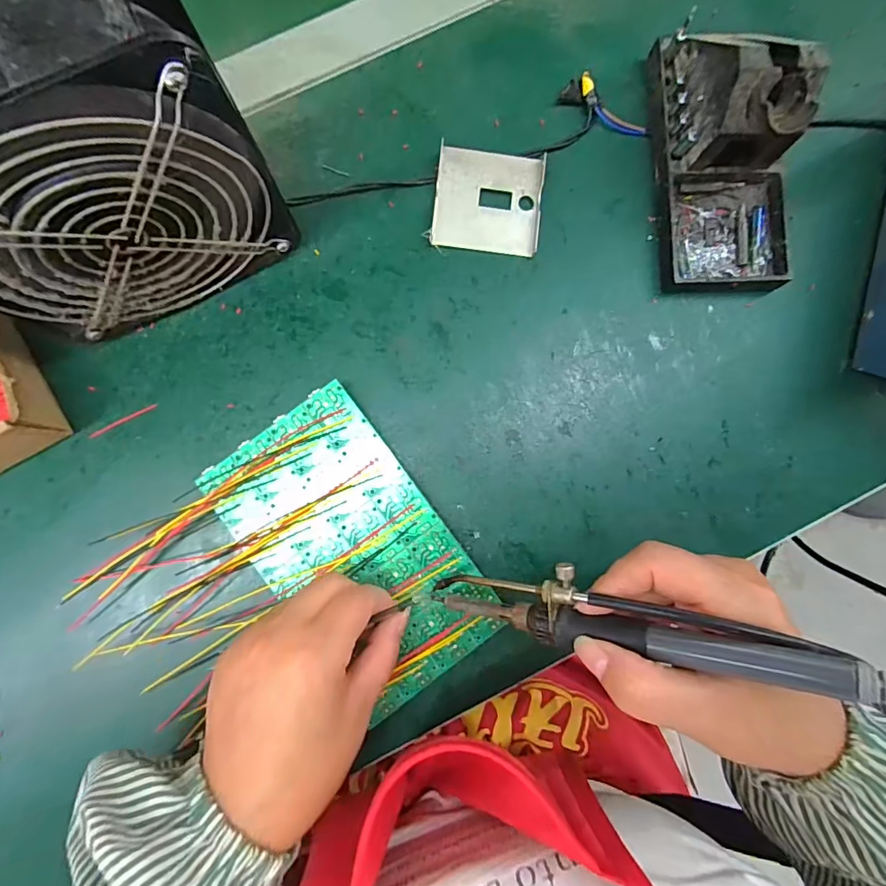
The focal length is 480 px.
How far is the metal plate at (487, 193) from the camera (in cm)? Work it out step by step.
Opposite edges: (434, 196), (540, 208)
Physical size ≈ 7.0 cm
Size in pixels = √((540 - 434)² + (208 - 196)²) = 107 px
Distance = focal length · physical size / size in pixels = 480 · 7.0 / 107 = 31.4 cm
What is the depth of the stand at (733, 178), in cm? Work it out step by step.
Opposite edges: (738, 34), (738, 290)
Physical size ≈ 15.3 cm
Size in pixels = 290 - 34 = 256 px
Distance = focal length · physical size / size in pixels = 480 · 15.3 / 256 = 28.7 cm
